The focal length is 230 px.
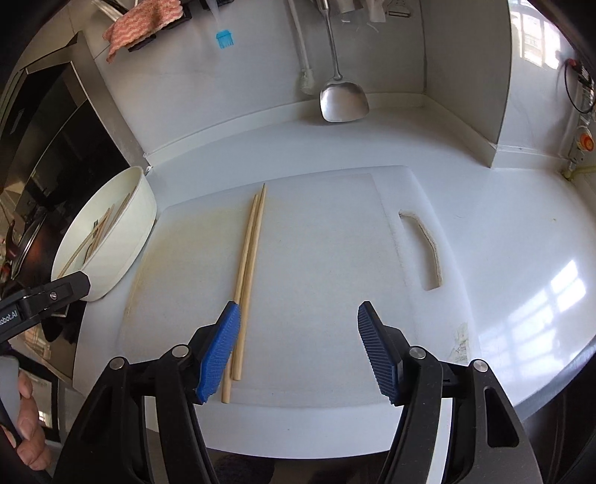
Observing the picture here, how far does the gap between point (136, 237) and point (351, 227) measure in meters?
0.303

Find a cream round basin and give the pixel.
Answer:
(126,238)

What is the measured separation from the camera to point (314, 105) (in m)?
0.433

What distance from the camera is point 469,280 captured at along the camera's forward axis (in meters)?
0.181

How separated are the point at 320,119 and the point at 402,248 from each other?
36.3 centimetres

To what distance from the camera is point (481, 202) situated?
9.08 inches

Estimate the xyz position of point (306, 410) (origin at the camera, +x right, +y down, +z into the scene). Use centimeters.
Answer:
(0.5, 11.9, 14.6)

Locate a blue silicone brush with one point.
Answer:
[224, 38]

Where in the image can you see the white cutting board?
(328,260)

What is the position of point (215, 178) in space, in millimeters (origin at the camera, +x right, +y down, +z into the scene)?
(-146, -131, 365)

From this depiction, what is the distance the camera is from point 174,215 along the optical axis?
31.8cm

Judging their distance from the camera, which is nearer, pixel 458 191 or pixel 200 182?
pixel 458 191

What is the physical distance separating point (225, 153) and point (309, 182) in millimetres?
238

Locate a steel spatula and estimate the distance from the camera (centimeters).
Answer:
(343, 100), 35.9 centimeters

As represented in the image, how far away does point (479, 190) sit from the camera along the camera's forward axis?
0.797 feet

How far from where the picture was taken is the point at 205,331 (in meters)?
0.088

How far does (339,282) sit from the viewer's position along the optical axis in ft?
0.660

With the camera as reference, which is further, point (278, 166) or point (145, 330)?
point (278, 166)

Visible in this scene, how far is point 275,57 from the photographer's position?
344 millimetres

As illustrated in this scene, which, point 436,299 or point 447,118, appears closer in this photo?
point 436,299

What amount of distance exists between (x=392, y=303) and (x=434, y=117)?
0.462 metres
